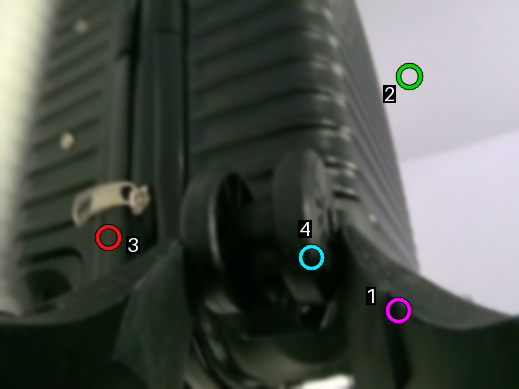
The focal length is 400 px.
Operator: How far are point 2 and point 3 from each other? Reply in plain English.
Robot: From point 2 to point 3 it is 0.703 m.
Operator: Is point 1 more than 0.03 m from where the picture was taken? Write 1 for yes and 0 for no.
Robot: 1
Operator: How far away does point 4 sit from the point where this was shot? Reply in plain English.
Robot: The depth of point 4 is 0.119 m.
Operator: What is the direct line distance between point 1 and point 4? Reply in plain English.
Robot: The real-world distance between point 1 and point 4 is approximately 0.044 m.
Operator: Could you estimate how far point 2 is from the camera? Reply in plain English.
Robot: From where the picture was taken, point 2 is about 0.747 m away.
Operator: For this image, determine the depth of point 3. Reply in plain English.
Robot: The scene depth at point 3 is 0.197 m.
